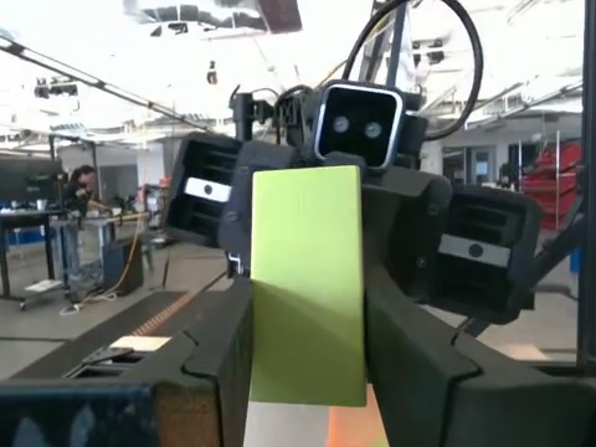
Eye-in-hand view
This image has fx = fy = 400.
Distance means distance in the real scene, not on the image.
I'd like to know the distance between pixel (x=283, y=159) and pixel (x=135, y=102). ~558.8 centimetres
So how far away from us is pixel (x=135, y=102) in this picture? ~512.3 centimetres
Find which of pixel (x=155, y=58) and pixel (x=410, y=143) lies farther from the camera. pixel (x=155, y=58)
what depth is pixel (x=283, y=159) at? ~18.9 centimetres
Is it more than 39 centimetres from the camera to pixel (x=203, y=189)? no
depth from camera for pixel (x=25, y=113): ~490.9 centimetres
